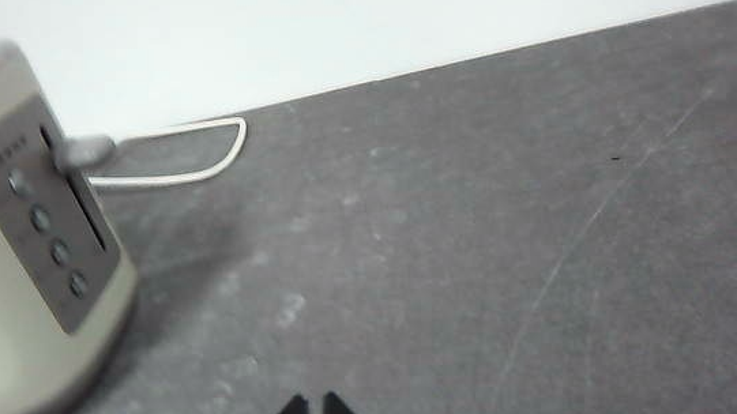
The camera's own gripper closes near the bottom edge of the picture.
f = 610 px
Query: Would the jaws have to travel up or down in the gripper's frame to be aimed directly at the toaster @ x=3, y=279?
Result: Move the gripper down.
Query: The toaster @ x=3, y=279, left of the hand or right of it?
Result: Left, that's it.
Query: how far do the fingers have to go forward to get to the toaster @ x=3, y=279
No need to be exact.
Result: Something like 17 centimeters.
